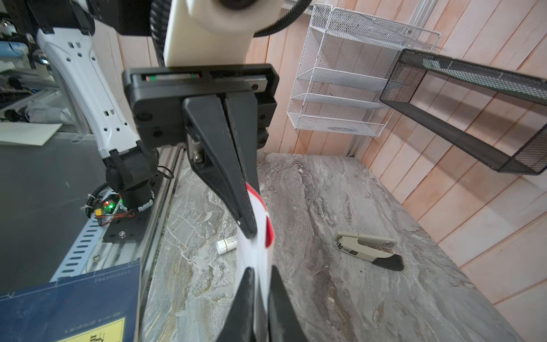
**In the image from the wrist camera, what shift lines the gripper up on the letter at x=251, y=254? Answer in a sentence.**
You'd go 4 millimeters left and 1 millimeter up.

**Given the gripper's current pointing direction, how far ahead of the fingertips is the stapler at x=367, y=250? Tell me briefly.**
About 246 millimeters, forward only.

**Teleop check — nudging the hand 100 millimeters forward, would it still be short of the small white tube at x=226, y=245? Answer yes or no.**
yes

**What lateral offset separates the small white tube at x=226, y=245 from the gripper's fingertips? Tell me briefly.**
About 65 millimeters left.

**What forward advance puts the fingertips level with the letter at x=251, y=254? Tell me briefly.**
Approximately 11 millimeters.

**Can you see if the stapler at x=367, y=250 is left of the fingertips? Answer yes or no.**
no

